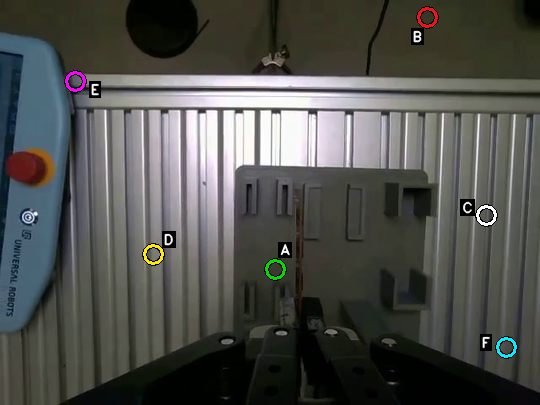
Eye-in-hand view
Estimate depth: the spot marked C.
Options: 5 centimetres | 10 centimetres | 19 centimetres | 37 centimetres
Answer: 37 centimetres
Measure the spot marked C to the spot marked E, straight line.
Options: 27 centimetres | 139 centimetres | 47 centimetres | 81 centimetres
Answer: 47 centimetres
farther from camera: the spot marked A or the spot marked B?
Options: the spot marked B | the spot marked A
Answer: the spot marked B
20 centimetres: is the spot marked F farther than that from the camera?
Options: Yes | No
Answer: Yes
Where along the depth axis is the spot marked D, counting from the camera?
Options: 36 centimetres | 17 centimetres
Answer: 36 centimetres
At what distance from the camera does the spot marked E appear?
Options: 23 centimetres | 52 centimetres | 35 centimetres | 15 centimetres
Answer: 35 centimetres
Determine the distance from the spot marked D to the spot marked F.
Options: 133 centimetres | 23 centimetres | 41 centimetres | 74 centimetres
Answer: 41 centimetres
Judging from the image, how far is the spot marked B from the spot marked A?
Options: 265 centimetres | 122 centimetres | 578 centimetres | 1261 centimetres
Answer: 122 centimetres
